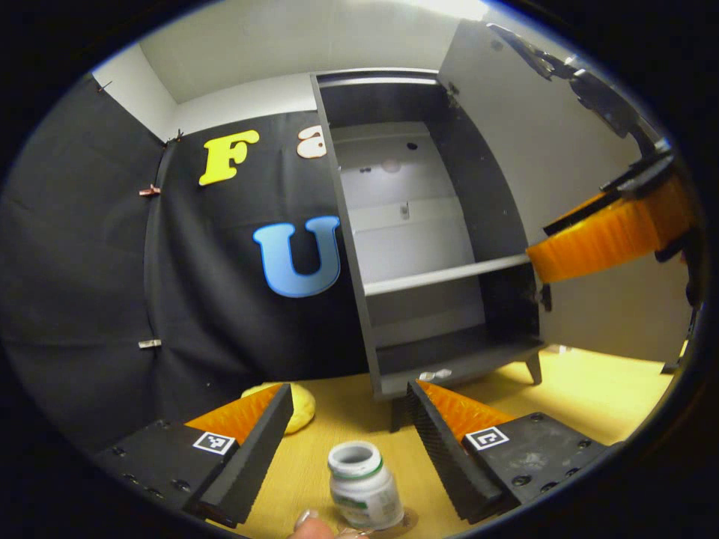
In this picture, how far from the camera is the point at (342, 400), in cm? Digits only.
60.7
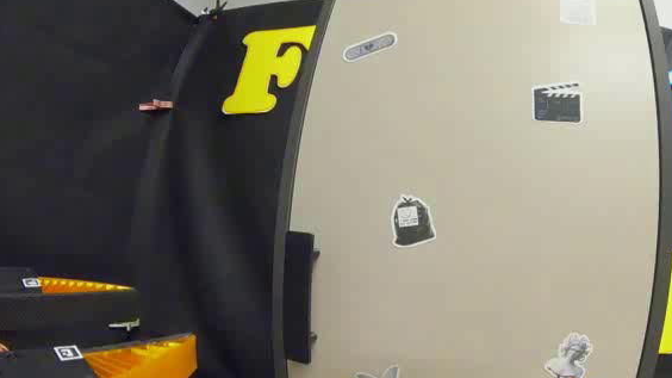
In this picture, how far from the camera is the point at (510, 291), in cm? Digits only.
28.7
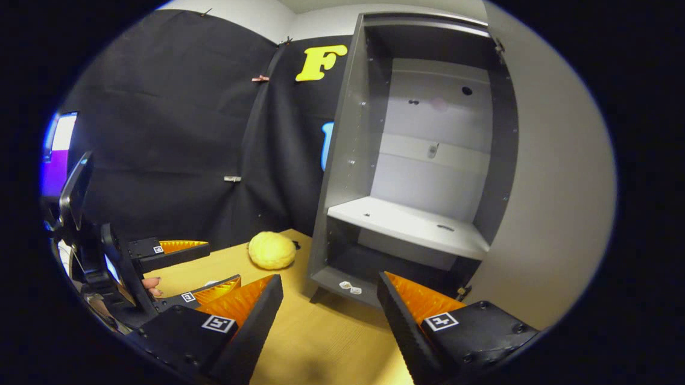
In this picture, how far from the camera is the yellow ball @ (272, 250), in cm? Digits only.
57.6
